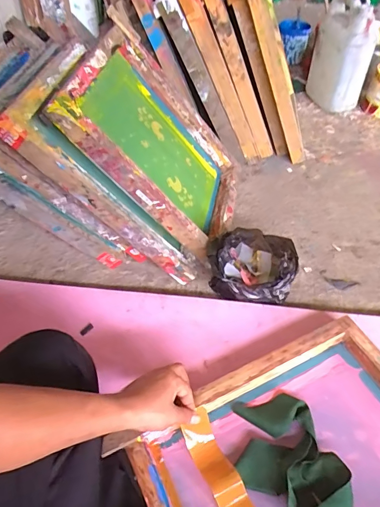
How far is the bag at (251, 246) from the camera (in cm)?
82.1
